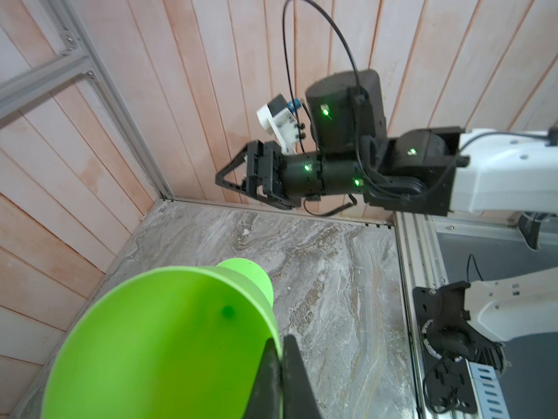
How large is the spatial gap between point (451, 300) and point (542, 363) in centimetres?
23.0

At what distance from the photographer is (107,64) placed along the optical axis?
1.695 ft

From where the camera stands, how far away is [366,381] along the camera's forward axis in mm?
417

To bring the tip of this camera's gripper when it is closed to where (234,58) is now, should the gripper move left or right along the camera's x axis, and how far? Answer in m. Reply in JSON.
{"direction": "left", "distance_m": 0.087}

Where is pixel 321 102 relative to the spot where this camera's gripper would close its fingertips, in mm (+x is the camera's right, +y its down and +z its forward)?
(41, -151, 139)

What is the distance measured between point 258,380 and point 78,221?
2.117 feet

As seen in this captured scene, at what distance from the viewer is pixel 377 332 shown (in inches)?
18.32

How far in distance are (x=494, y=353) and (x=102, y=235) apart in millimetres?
879

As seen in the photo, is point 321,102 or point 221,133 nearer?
point 321,102

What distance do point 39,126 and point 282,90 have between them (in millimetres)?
472

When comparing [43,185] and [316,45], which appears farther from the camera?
[43,185]

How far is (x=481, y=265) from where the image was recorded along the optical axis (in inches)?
21.21

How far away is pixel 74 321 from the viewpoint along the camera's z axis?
542 mm

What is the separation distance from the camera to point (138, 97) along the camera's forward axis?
0.559 m

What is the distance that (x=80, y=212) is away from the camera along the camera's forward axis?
540mm

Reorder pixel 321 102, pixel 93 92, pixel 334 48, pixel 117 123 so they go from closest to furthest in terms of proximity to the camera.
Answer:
1. pixel 321 102
2. pixel 334 48
3. pixel 93 92
4. pixel 117 123

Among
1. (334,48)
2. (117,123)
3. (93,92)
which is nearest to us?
(334,48)

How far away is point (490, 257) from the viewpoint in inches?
21.63

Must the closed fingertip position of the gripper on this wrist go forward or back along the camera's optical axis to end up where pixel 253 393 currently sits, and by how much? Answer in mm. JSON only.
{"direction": "back", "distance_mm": 28}

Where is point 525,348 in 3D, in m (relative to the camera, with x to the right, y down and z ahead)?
(0.460, 0.242, 0.426)

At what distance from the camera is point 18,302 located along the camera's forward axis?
1.464 feet

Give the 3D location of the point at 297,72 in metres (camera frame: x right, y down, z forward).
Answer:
(0.037, -0.250, 0.466)

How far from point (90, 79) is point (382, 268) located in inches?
29.98

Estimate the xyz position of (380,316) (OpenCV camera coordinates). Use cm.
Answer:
(21.3, 21.1, 48.4)

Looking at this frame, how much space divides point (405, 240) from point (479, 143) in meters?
0.415

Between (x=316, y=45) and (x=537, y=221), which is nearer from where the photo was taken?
(x=316, y=45)

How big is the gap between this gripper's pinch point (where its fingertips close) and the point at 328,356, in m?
0.422
